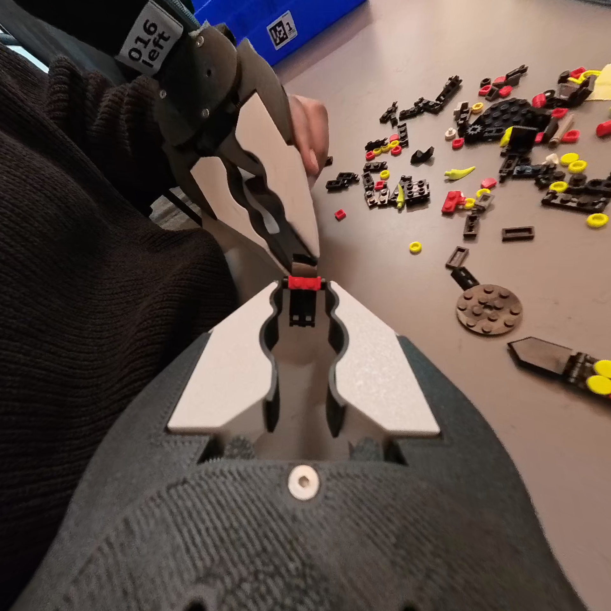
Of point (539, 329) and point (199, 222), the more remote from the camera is point (199, 222).
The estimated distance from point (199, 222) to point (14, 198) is 96.4 centimetres.
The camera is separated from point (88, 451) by 13.6 centimetres.
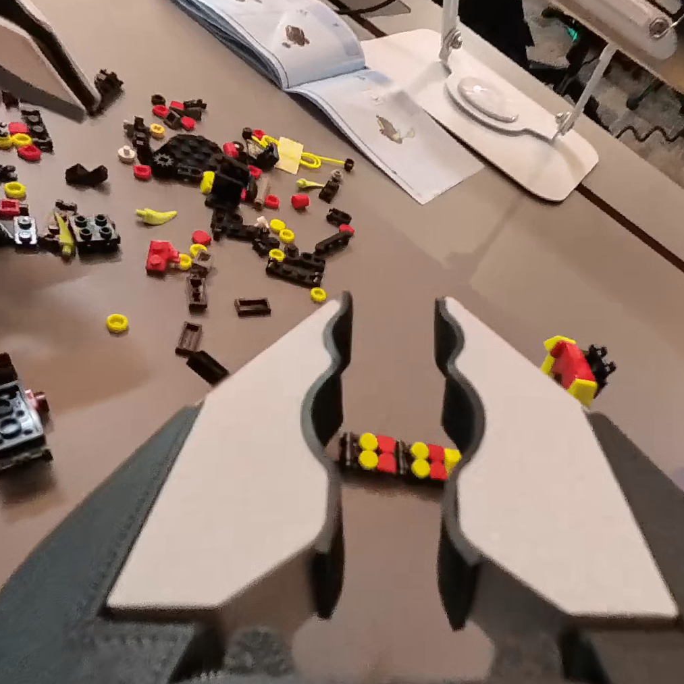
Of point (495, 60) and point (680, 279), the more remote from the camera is point (495, 60).
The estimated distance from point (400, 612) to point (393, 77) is 42.5 centimetres.
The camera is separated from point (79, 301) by 24.1 centimetres.
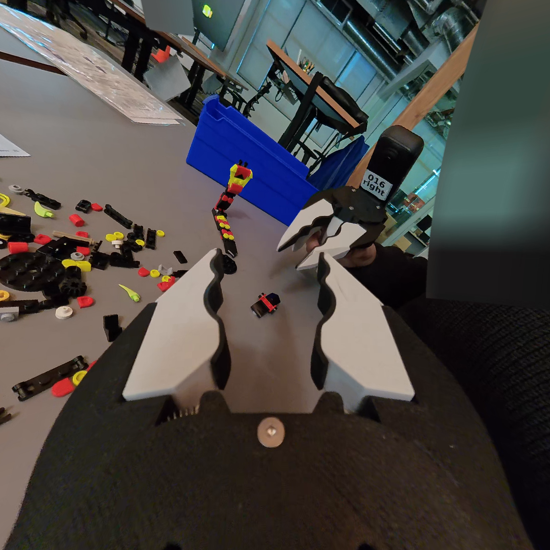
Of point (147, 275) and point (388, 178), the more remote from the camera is point (388, 178).
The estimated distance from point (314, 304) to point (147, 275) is 23.6 centimetres.
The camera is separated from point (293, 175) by 44.1 centimetres.
